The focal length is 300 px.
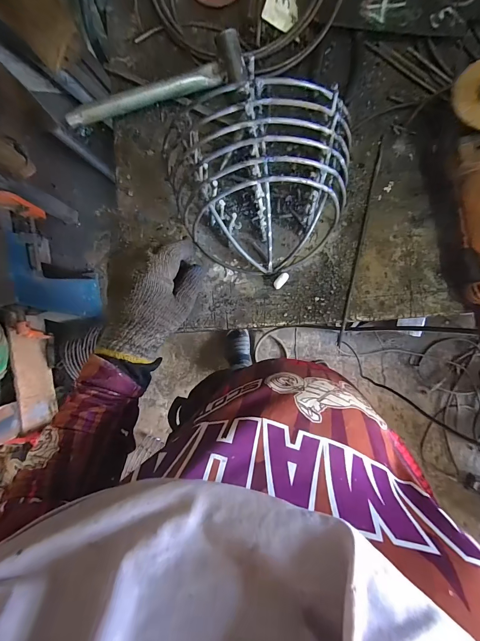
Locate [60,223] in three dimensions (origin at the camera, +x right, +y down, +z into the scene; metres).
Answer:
(-0.776, -0.419, 1.311)

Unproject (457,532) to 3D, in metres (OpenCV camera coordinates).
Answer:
(0.146, 0.143, 0.204)

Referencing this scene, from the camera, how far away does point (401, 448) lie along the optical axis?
31.5 cm

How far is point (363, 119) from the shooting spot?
0.42m

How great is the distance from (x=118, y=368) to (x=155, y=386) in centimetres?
103.6

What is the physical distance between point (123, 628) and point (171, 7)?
63.6 cm

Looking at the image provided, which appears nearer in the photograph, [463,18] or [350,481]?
[350,481]

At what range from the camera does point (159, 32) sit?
427mm

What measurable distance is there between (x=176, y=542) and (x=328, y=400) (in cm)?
18.9

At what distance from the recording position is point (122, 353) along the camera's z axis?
34.2 cm

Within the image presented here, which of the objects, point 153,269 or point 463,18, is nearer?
point 153,269

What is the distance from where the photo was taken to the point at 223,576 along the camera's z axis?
0.473 ft

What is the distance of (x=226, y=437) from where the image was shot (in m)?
0.24

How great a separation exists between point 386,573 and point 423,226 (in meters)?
0.40

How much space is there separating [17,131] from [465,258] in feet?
3.65

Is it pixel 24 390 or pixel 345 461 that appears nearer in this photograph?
pixel 345 461

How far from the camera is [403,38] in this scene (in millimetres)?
404

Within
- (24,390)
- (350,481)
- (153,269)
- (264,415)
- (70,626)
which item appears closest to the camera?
(70,626)

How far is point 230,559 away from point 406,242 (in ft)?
1.35

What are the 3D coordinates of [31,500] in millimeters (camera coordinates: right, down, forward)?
(-190, 163, 276)

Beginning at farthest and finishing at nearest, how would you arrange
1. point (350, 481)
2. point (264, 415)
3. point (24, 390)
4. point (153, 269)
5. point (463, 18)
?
point (24, 390) → point (463, 18) → point (153, 269) → point (264, 415) → point (350, 481)

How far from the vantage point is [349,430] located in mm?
271

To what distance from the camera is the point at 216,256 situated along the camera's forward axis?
16.41 inches
